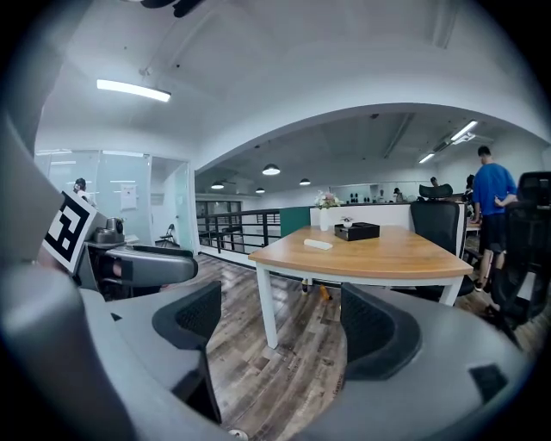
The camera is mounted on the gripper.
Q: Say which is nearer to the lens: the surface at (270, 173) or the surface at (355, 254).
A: The surface at (355, 254)
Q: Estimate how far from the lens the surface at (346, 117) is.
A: Roughly 4.3 ft
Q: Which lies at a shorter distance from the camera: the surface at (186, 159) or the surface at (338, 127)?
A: The surface at (186, 159)
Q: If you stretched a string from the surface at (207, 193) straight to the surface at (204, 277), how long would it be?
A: Roughly 13.5 ft
